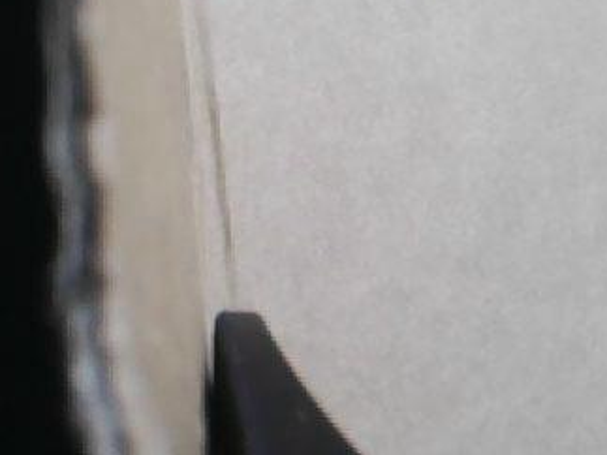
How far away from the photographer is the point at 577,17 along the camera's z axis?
19.0 cm

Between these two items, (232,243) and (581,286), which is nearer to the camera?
(232,243)

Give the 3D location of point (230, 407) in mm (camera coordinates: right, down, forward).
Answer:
(-7, 18, 95)

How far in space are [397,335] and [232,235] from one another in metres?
0.042

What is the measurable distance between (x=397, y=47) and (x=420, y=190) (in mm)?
26

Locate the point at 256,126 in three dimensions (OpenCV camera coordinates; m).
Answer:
(-0.007, -0.016, 0.146)

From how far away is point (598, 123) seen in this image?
0.655 feet

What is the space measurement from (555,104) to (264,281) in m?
0.074

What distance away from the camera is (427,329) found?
178 mm

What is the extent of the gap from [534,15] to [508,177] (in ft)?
0.103

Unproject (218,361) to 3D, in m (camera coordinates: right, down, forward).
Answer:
(-0.009, 0.015, 0.104)

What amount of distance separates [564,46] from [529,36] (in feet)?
0.036

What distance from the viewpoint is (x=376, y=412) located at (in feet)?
0.572

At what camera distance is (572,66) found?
19.1cm

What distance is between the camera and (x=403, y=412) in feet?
0.584

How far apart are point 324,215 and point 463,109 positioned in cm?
3.6

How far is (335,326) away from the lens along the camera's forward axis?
164 mm

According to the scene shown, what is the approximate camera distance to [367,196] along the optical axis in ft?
0.534

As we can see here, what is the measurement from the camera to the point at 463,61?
0.562ft
